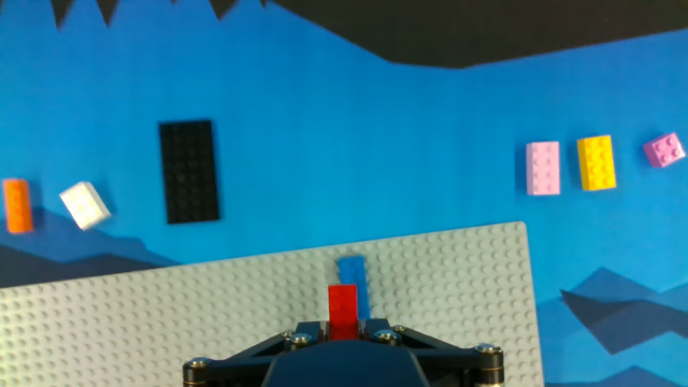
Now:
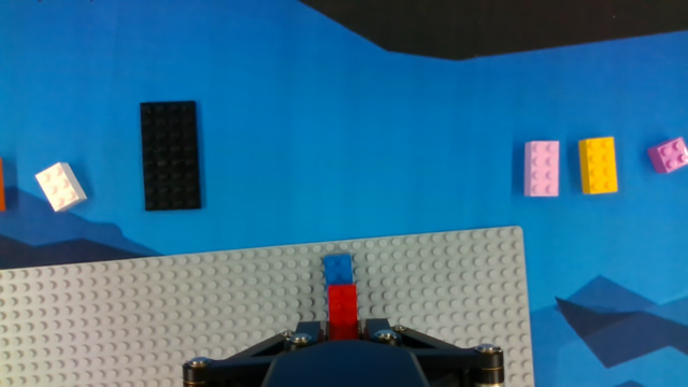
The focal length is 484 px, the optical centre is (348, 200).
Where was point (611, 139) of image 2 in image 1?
[607, 137]
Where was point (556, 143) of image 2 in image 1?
[556, 143]
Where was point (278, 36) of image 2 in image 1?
[286, 52]
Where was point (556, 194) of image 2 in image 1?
[557, 191]
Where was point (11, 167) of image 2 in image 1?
[36, 189]
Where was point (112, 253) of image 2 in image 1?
[135, 265]
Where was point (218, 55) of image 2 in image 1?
[230, 73]
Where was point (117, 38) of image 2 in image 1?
[132, 60]
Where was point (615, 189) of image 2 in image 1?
[614, 185]
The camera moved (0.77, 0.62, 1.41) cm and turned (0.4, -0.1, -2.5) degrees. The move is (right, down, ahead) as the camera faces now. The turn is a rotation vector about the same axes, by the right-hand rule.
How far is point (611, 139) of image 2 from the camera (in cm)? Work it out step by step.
In image 1: (607, 137)
Lens distortion: small
Corrected for the turn = (607, 137) rotated by (-0.4, 0.1, 2.5) degrees = (610, 152)
Shift in y = 152 - 139 = 13 px
Pixels from centre = 152 - 200 = -48 px
Depth = (focal length × move down - pixels from centre × move ahead) / shift = (484 × 0.62 - (-48) × 1.41) / 13 = (300.08 - (-67.68)) / 13 = 367.76 / 13 = 28.3 cm
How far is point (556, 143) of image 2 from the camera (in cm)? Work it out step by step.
In image 1: (556, 143)
Lens distortion: small
Corrected for the turn = (556, 143) rotated by (-0.4, 0.1, 2.5) degrees = (559, 156)
Shift in y = 156 - 143 = 13 px
Pixels from centre = 156 - 200 = -44 px
Depth = (focal length × move down - pixels from centre × move ahead) / shift = (484 × 0.62 - (-44) × 1.41) / 13 = (300.08 - (-62.04)) / 13 = 362.12 / 13 = 27.9 cm
